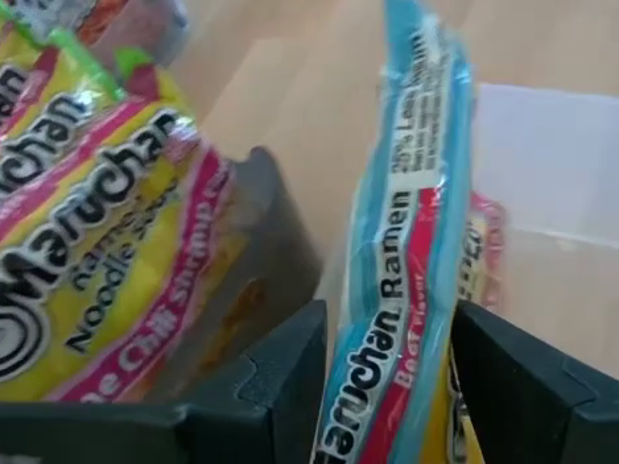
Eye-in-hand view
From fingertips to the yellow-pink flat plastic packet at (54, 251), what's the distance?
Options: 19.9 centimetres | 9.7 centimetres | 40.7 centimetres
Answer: 9.7 centimetres
